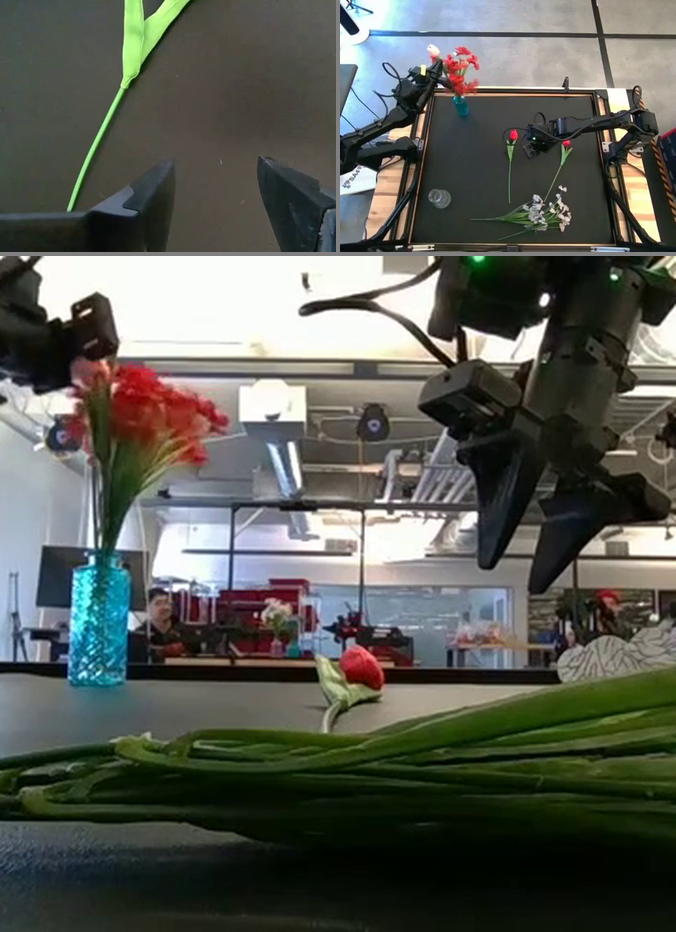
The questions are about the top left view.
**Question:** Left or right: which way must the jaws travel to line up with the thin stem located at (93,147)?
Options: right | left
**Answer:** left

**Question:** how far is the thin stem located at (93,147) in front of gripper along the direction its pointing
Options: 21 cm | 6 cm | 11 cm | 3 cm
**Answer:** 11 cm

